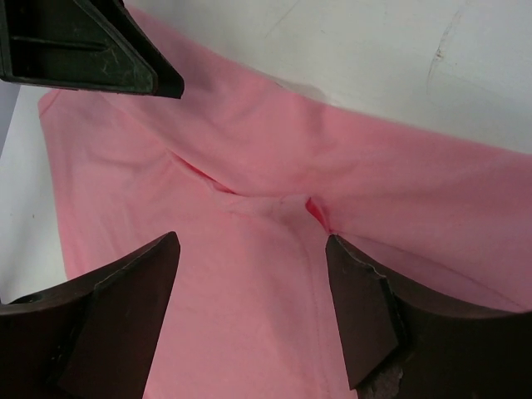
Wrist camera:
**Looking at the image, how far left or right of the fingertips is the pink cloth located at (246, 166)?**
Left by 0.8 cm

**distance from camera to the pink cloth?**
Roughly 23.1 cm

